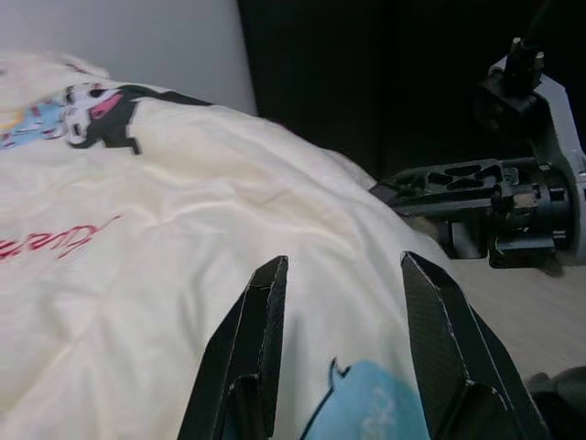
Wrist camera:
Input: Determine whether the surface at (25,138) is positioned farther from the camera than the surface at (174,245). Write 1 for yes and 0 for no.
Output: 1
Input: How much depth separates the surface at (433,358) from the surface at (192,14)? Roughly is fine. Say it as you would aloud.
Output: eighty-one centimetres
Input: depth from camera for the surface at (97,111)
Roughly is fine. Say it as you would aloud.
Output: forty-one centimetres
